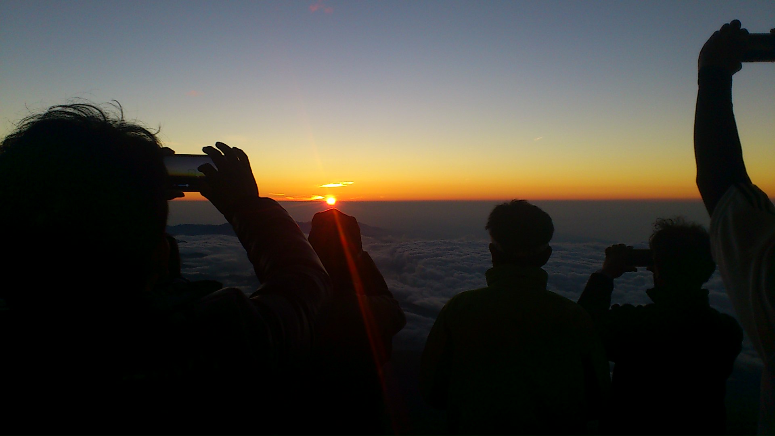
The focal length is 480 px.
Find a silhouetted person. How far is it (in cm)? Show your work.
Position in the image: (515, 344)
Endpoints: (511, 202), (518, 433)
Span in the image = √((518 − 511)² + (433 − 202)²) = 231 px
True span ≈ 72.8 cm
Depth = focal length × true span / span in the image = 480 × 72.8 / 231 = 151.3 cm
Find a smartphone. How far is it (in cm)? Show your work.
Position in the image: (186, 170)
Endpoints: (170, 175), (214, 164)
Span in the image = √((214 − 170)² + (175 − 164)²) = 45 px
True span ≈ 9.4 cm
Depth = focal length × true span / span in the image = 480 × 9.4 / 45 = 100.3 cm
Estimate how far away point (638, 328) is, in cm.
161.6
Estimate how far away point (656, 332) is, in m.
1.598
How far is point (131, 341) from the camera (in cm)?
67.9
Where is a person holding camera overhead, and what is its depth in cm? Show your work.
Position in the image: (665, 337)
Endpoints: (657, 219), (673, 434)
Span in the image = √((673 − 657)² + (434 − 219)²) = 216 px
True span ≈ 72.6 cm
Depth = focal length × true span / span in the image = 480 × 72.6 / 216 = 161.3 cm
